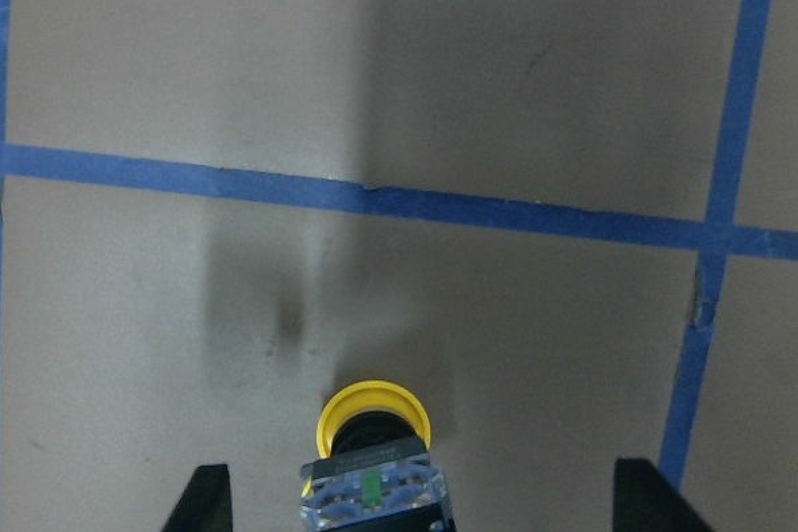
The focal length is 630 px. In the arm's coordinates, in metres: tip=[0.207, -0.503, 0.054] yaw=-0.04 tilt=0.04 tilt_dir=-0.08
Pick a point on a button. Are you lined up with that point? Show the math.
Button: at (372, 464)
Where the gripper would land: (417, 474)
Offset right in the image ≈ -0.011 m
Offset up in the image ≈ 0.000 m
Image right, in the arm's axes = (cos(yaw), sin(yaw)) = (cos(-0.04), sin(-0.04)) = (0.999, -0.040)
Image up, in the arm's axes = (-sin(yaw), cos(yaw)) = (0.040, 0.999)
Move = offset right × image right + offset up × image up = -0.011 × (0.999, -0.040) + 0.000 × (0.040, 0.999) = (-0.011, 0.000) m
Goal = tip + move = (0.207, -0.503) + (-0.011, 0.000) = (0.196, -0.503) m
Length of the move = √((-0.011)² + 0.000²) = 0.011 m
Lined up (within 0.02 m)? 0.011 < 0.02, so yes
